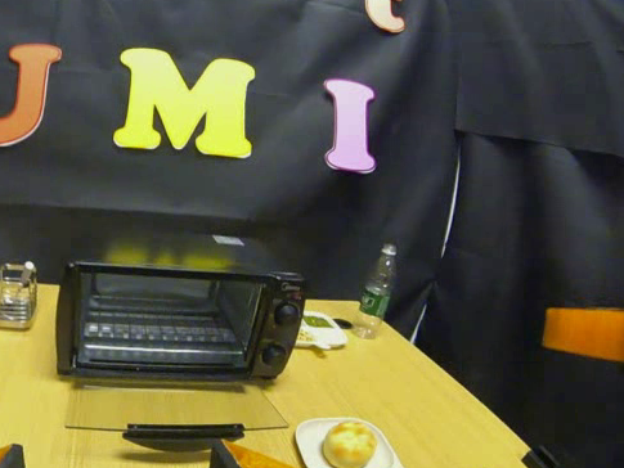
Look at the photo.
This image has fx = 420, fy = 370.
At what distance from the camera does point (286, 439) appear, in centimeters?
44.0 cm
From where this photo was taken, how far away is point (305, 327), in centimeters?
76.8 cm
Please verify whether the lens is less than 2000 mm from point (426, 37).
Yes
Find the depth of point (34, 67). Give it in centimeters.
68.2 cm
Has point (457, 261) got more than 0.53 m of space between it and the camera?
Yes
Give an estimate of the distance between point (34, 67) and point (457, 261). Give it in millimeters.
1245 mm
